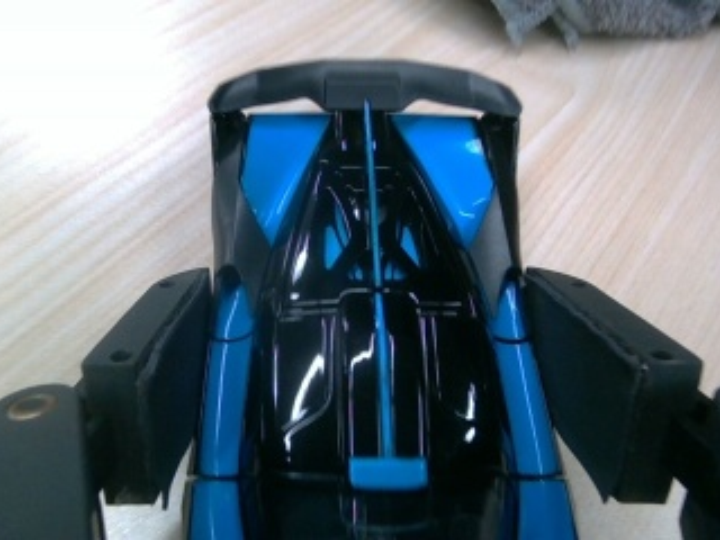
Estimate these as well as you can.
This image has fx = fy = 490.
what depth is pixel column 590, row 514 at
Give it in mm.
102 millimetres
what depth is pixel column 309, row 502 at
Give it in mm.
74 millimetres
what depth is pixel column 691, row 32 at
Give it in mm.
193 millimetres
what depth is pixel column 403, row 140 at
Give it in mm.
92 millimetres
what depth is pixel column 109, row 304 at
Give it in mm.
118 millimetres
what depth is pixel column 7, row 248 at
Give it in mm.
122 millimetres
